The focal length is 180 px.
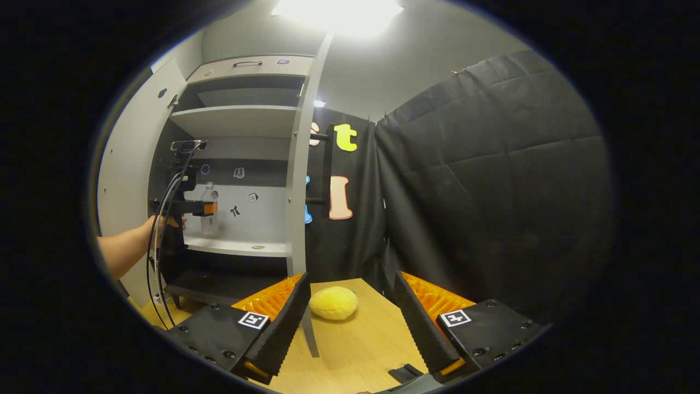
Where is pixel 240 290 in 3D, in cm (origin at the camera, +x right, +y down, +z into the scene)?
(-36.9, 34.7, 42.9)

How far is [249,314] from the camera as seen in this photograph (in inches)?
2.52

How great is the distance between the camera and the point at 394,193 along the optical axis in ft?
3.526

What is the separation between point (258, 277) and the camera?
1.858ft

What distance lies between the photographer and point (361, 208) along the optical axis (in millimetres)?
1110

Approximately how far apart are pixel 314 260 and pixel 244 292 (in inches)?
21.05

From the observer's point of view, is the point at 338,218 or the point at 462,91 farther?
the point at 338,218

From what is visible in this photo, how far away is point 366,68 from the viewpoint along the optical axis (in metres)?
1.300

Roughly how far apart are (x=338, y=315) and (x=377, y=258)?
665 mm

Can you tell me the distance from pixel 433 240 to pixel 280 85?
3.489 feet

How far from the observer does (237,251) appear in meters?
0.380

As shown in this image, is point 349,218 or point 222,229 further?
point 349,218

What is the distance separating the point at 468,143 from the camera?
0.615 m

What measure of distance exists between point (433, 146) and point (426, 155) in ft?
0.216

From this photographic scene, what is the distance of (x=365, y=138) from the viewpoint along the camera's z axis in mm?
1247

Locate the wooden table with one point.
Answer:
(355, 350)

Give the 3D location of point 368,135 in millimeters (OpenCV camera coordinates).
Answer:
(144, -563, 1263)

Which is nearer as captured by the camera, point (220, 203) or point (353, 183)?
point (220, 203)
